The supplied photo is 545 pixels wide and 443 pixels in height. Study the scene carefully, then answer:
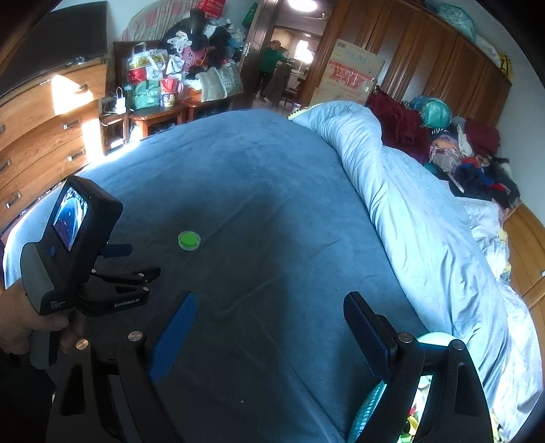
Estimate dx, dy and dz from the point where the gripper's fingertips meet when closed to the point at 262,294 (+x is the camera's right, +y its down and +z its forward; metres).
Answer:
(-0.011, 0.059, 0.198)

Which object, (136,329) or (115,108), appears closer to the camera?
(136,329)

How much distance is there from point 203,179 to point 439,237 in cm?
72.9

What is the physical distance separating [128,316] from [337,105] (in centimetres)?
131.2

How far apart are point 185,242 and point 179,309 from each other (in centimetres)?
28.1

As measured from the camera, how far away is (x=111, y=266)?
262mm

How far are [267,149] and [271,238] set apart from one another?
425 mm

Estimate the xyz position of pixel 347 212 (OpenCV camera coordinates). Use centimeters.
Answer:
(23.4, -6.8, 58.6)

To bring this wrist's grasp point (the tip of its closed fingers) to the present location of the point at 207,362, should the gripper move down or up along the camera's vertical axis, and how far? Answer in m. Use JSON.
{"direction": "down", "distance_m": 0.128}

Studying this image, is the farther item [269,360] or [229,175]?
[229,175]

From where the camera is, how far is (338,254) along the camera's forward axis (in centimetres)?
45.3

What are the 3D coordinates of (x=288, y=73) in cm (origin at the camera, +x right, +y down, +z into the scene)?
(35.0, -288.7, 289.5)

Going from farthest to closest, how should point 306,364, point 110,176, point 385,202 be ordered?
point 385,202, point 110,176, point 306,364

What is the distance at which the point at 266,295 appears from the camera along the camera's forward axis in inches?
12.90

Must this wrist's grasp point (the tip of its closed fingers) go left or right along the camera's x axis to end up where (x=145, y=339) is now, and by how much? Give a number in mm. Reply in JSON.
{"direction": "left", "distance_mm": 50}

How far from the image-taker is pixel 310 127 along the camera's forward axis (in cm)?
106.5

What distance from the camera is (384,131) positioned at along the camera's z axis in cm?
114.4

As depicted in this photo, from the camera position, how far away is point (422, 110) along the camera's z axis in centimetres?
109.3

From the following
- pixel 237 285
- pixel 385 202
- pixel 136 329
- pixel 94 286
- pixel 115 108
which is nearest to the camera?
pixel 94 286

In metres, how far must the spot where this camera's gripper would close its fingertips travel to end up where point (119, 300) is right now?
0.142

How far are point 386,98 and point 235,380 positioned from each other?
181.2 cm

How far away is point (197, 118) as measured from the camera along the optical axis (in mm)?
1333

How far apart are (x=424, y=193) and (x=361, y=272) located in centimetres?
66.9

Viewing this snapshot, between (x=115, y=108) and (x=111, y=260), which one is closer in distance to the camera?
(x=111, y=260)

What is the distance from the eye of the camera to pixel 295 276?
1.225 feet

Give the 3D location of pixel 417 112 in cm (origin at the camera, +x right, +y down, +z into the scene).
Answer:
(117.5, -97.4, 112.3)

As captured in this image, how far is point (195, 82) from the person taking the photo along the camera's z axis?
1.137 metres
